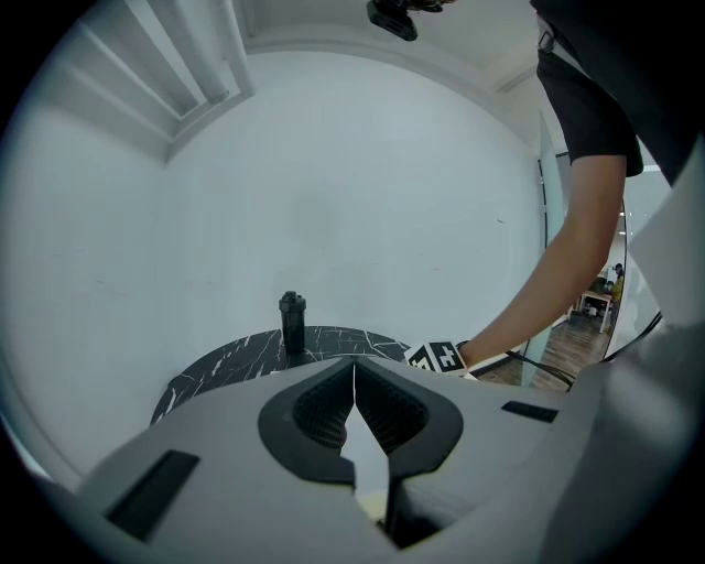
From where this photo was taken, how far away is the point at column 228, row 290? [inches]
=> That's 30.5 in.
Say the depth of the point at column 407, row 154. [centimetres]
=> 83.8 cm, roughly.
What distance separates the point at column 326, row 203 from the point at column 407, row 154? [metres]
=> Straight line: 0.583 m.
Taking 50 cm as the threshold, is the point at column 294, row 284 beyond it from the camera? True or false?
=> true
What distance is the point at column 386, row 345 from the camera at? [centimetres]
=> Its depth is about 63.9 cm.
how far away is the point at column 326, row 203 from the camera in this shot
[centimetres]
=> Close to 80.5 cm.
